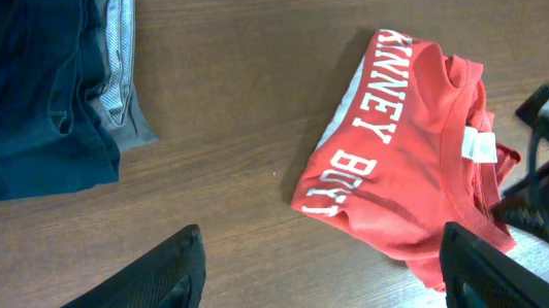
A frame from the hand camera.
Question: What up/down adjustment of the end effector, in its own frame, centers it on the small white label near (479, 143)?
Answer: It's 11.2 cm down.

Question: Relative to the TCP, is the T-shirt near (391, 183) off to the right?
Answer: yep

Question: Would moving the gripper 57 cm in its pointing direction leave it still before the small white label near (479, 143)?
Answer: nope

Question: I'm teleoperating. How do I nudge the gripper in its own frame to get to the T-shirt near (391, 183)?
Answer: Go 6.8 cm right, 13.2 cm down and 20.6 cm forward.

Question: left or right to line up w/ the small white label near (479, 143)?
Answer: Right, no doubt.

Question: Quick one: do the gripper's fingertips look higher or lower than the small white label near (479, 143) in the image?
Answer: The gripper's fingertips are lower in the image.

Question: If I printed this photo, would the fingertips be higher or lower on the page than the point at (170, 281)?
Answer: In the photo, the fingertips appear higher than the point at (170, 281).

